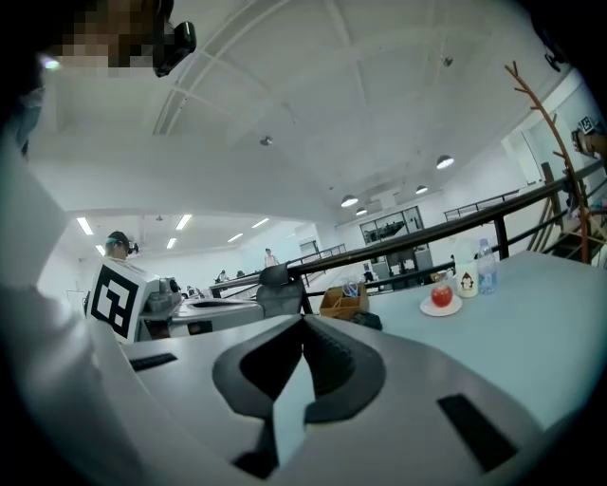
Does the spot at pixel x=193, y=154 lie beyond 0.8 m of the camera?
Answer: yes
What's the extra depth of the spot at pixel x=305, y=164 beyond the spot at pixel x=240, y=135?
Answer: 1.24 m
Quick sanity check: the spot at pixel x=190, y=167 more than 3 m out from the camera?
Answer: no
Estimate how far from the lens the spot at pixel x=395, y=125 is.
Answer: 2.49 m
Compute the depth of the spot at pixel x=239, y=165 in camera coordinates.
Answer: 2.59 m
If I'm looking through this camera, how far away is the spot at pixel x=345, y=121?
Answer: 2.35 m
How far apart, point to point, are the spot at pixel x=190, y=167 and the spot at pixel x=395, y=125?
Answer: 4.46 m
